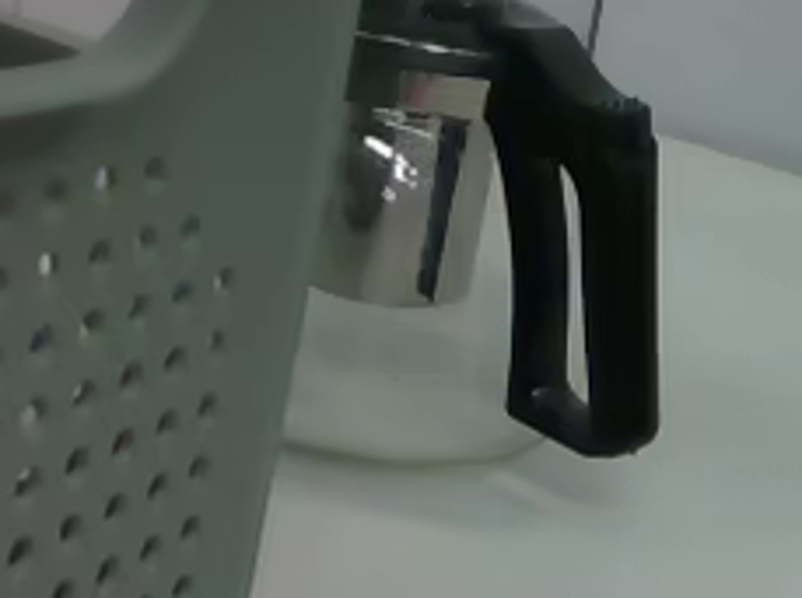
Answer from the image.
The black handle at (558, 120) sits 519mm from the camera.
